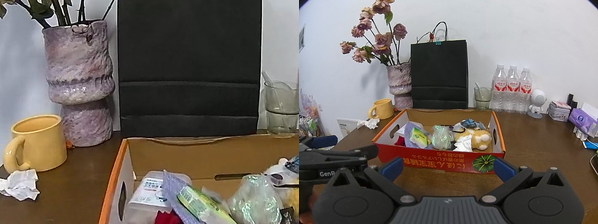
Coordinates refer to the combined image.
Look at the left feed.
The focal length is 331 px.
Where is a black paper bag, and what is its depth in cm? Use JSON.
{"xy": [189, 52], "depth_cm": 56.1}
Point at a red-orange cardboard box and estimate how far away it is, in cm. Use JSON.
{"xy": [115, 184], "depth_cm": 37.8}
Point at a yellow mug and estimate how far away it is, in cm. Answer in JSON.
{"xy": [36, 145], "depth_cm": 52.9}
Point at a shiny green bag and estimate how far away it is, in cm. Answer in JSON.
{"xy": [256, 204], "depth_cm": 36.4}
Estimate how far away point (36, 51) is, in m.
0.677
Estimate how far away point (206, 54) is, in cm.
56.0
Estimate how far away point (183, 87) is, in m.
0.584
